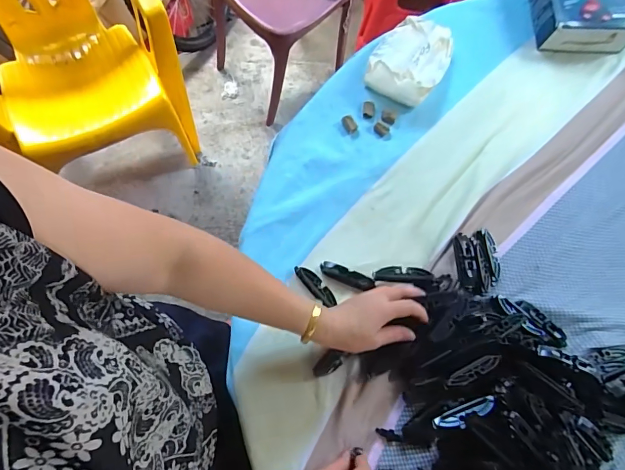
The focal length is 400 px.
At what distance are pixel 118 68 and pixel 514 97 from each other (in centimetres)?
109.0

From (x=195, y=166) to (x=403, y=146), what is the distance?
1.056 meters

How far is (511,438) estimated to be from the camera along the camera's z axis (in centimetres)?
46.4

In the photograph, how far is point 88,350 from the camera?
0.231m

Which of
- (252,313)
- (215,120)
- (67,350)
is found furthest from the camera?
(215,120)

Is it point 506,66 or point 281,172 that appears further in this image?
point 506,66

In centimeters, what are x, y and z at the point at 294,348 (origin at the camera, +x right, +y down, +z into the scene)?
(-2.5, 15.0, 52.4)

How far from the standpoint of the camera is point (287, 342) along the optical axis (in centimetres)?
52.7

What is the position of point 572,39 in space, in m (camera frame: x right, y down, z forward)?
(0.427, -0.323, 0.720)

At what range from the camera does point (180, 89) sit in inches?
51.41

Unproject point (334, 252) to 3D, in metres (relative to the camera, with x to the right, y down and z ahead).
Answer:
(0.030, 0.026, 0.574)

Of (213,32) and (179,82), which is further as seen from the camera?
(213,32)

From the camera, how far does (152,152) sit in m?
1.564

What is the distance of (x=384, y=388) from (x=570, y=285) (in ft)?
1.017

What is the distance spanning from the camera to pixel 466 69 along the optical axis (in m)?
0.710

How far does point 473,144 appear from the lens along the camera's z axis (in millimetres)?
658

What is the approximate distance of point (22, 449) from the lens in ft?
0.633

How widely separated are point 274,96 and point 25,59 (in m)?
0.805

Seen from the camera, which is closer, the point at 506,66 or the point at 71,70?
the point at 506,66

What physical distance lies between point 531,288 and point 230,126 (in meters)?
1.312

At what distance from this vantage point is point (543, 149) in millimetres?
673

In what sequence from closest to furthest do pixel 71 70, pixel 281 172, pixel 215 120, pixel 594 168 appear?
pixel 281 172 < pixel 594 168 < pixel 71 70 < pixel 215 120

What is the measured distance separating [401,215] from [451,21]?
1.247 ft
